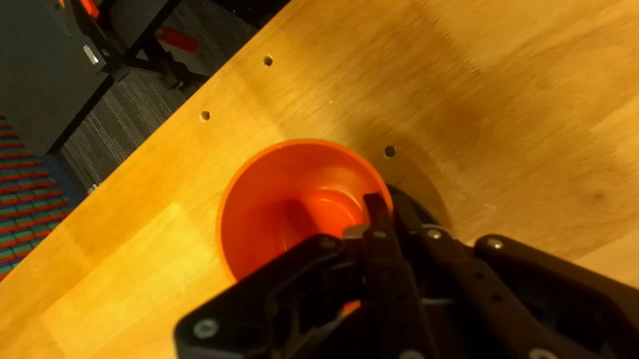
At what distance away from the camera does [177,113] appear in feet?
1.17

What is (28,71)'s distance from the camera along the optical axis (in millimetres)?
412

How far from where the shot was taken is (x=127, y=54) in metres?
0.38

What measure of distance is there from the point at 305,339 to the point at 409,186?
210 millimetres

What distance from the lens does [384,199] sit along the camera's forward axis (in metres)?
0.16

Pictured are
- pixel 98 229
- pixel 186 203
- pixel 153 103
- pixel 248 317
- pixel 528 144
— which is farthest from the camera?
pixel 153 103

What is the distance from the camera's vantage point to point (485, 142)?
280mm

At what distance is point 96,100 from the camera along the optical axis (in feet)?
1.36

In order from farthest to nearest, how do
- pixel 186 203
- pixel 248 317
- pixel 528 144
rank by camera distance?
pixel 186 203
pixel 528 144
pixel 248 317

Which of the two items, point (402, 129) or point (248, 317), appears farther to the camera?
point (402, 129)

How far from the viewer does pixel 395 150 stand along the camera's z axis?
0.986ft

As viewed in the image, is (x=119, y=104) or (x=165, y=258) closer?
(x=165, y=258)

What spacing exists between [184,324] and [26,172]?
1.49 metres

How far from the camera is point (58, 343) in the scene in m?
0.45

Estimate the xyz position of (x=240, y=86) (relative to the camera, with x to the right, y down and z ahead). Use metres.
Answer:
(-0.073, -0.087, 0.333)

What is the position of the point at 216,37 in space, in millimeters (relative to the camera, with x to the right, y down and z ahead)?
(-321, -444, 1128)

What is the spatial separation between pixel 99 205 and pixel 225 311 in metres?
0.38

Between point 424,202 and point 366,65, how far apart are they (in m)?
0.12

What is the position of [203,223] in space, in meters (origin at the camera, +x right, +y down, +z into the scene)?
(-0.117, 0.042, 0.365)

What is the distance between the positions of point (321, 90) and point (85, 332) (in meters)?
0.40

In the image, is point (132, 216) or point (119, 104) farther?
point (119, 104)

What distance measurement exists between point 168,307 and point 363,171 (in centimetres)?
31.8

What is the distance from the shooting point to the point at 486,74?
273mm
